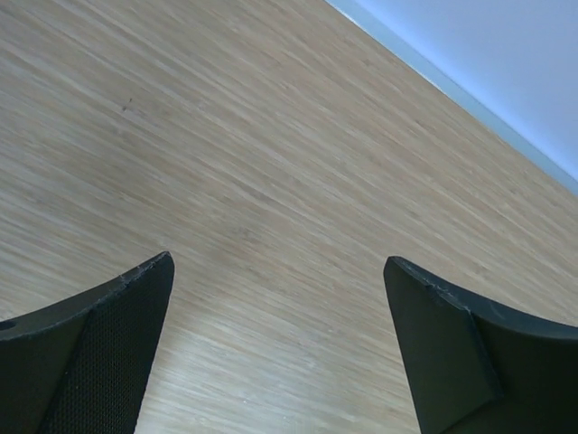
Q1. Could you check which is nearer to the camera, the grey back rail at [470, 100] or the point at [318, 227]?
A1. the point at [318, 227]

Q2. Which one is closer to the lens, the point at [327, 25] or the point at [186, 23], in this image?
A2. the point at [186, 23]

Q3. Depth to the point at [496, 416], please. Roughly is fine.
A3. 8 cm

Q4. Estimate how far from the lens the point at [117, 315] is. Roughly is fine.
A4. 10 cm

